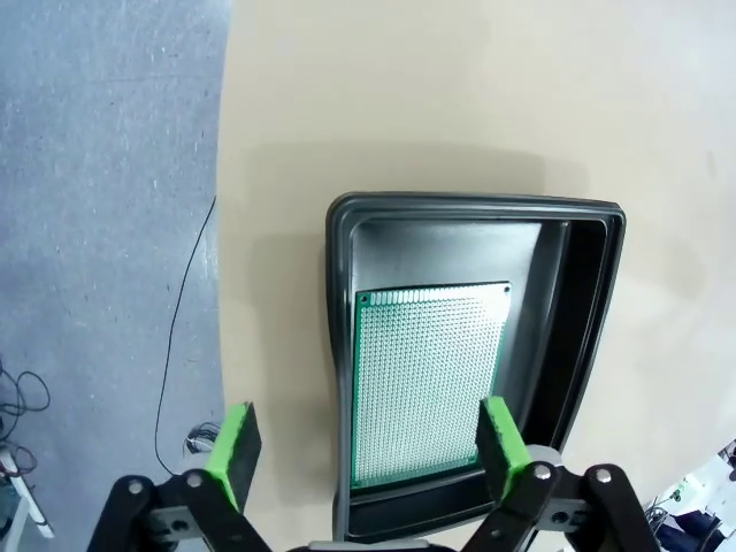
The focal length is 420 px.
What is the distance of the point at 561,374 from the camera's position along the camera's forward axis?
0.675 ft

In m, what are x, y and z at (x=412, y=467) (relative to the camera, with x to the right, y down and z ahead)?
(0.026, 0.108, 0.224)

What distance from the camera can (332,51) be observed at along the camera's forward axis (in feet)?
0.46

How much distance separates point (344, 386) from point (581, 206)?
123 millimetres

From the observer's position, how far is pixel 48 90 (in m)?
0.73

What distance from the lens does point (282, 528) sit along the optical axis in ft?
0.71

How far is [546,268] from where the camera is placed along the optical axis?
0.666ft

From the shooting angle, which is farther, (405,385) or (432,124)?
(405,385)

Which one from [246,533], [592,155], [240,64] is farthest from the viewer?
[592,155]

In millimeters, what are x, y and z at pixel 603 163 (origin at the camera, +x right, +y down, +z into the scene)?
(129, -65, 195)

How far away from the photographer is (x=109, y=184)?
0.86m

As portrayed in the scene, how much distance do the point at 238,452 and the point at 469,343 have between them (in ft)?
0.43

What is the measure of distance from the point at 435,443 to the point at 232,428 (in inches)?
5.48

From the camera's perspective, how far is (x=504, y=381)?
22.1 centimetres

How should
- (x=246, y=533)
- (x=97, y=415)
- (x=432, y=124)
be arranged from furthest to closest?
(x=97, y=415) > (x=432, y=124) > (x=246, y=533)

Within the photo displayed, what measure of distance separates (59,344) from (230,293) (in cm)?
115.6

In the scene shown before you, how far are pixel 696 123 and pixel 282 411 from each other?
12.79 inches

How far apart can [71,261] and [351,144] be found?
1063 millimetres

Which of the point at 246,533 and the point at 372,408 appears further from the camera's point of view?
the point at 372,408

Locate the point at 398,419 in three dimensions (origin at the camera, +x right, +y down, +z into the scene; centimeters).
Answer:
(1.6, 7.2, 20.8)

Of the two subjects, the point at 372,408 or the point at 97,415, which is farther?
the point at 97,415

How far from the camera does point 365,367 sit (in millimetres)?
191

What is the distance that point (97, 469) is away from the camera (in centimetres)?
110.9
